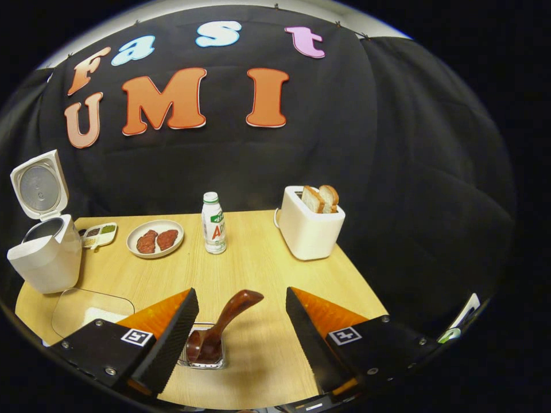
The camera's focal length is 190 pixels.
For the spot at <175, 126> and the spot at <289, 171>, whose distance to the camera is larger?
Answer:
The spot at <289, 171>
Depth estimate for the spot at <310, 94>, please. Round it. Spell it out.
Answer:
Sixty-one centimetres
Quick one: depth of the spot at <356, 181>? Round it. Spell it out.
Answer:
Eighty-five centimetres
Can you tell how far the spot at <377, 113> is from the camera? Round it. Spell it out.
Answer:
Seventy centimetres
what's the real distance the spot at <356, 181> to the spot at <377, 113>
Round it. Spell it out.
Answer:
Forty-two centimetres
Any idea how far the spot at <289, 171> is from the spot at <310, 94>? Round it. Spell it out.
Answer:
Thirty-nine centimetres
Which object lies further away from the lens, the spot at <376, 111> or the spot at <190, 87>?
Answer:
The spot at <376, 111>
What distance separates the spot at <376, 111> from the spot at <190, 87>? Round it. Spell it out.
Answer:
Eighty-four centimetres
